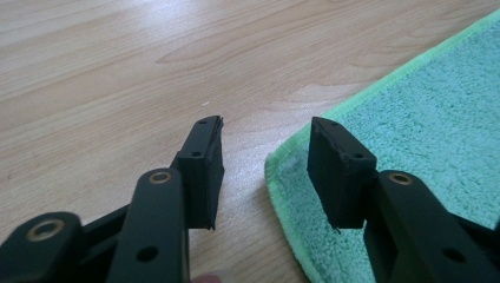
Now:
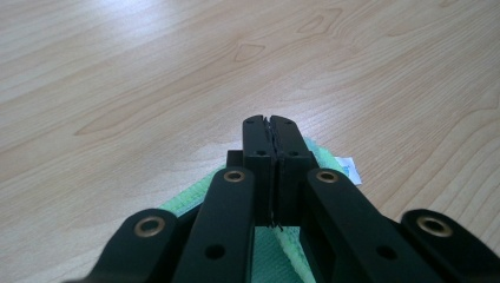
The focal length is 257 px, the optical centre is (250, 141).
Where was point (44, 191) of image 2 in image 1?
[125, 119]
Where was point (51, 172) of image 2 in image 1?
[132, 100]
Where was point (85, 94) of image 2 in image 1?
[167, 22]
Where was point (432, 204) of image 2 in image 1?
out of view
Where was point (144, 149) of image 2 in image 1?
[236, 84]
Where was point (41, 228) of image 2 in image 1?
[123, 159]
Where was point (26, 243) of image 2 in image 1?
[107, 174]
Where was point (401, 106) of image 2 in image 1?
out of view
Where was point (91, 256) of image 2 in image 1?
hidden
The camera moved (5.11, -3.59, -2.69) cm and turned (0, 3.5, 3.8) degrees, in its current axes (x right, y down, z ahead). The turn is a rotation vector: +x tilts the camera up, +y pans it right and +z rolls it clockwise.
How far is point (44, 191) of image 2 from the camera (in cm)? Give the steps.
In image 1: (125, 119)
Lens distortion: small
With the camera's turn undone = (125, 119) rotated by (0, -3.5, -3.8) degrees = (104, 127)
Disparity in y = 127 - 191 = -64 px
Pixels from centre = 127 - 141 = -14 px
Depth = (focal length * move down - pixels from centre * move ahead) / disparity = (257 * (-3.59) - (-14) * (-2.69)) / (-64) = (-922.63 - 37.66) / (-64) = -960.29 / (-64) = 15.0 cm
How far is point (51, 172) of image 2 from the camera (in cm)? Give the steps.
In image 1: (132, 100)
Lens distortion: small
With the camera's turn undone = (132, 100) rotated by (0, -3.5, -3.8) degrees = (110, 107)
Disparity in y = 107 - 172 = -65 px
Pixels from centre = 107 - 141 = -34 px
Depth = (focal length * move down - pixels from centre * move ahead) / disparity = (257 * (-3.59) - (-34) * (-2.69)) / (-65) = (-922.63 - 91.46) / (-65) = -1014.09 / (-65) = 15.6 cm
